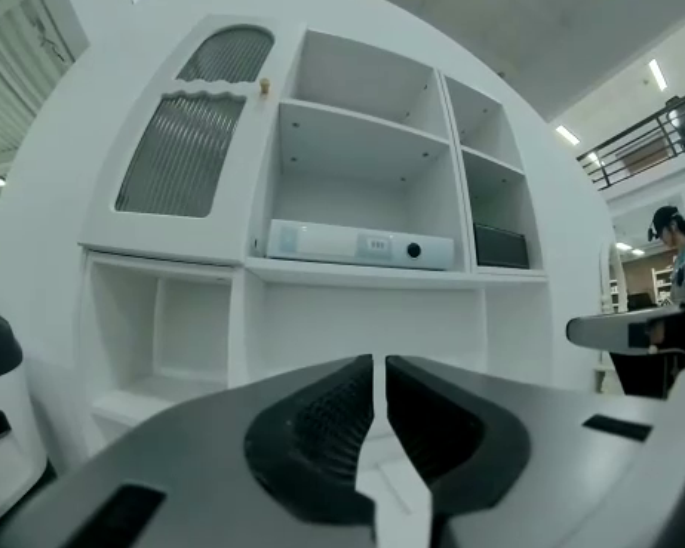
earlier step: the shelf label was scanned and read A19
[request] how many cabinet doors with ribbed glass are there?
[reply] just one
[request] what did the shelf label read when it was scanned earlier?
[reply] it read A19
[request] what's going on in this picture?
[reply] a gripper is pointed at a white wall cabinet with open shelves holding a long pale box and a dark box, with a person off to the right.
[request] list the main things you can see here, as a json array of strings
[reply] ["white cabinet", "cabinet door with ribbed glass", "long white box", "dark box", "gripper", "person", "railing", "ceiling lights"]
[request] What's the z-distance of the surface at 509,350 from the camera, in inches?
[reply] Approximately 23.0 in
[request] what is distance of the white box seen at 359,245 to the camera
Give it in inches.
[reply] Approximately 14.0 in
